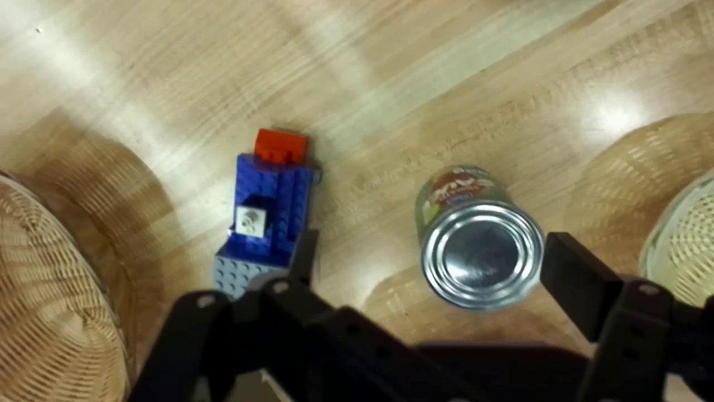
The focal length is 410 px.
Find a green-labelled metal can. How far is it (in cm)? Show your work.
Pixel: (479, 235)
Opposite edges: (421, 245), (539, 228)
Apparent span = √((539 - 421)² + (245 - 228)²) = 119 px
Actual span ≈ 6.2 cm
Distance from the camera = focal length × actual span / apparent span = 410 × 6.2 / 119 = 21.4 cm
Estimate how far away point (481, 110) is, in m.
0.27
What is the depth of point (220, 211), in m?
0.31
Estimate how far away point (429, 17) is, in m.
0.25
